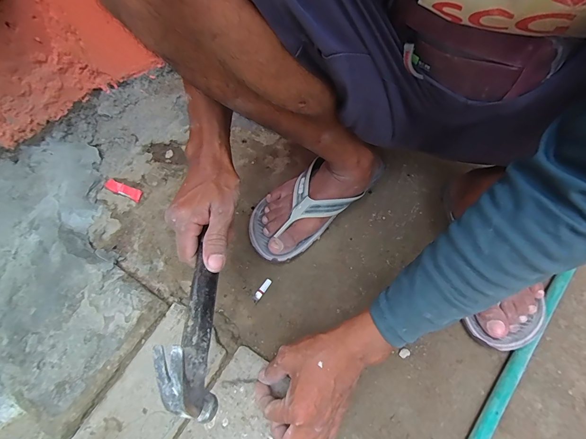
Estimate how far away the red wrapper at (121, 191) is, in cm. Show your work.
Endpoints: (105, 182), (141, 197)
True size ≈ 6.9 cm
Size in the image = √((141 - 105)² + (197 - 182)²) = 39 px
Focal length ≈ 320 px
Depth = focal length · true size / size in the image = 320 · 6.9 / 39 = 56.6 cm
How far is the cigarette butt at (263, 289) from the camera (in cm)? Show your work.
Endpoints: (270, 279), (254, 301)
True size ≈ 4.0 cm
Size in the image = √((270 - 254)² + (301 - 279)²) = 27 px
Depth = focal length · true size / size in the image = 320 · 4.0 / 27 = 47.4 cm
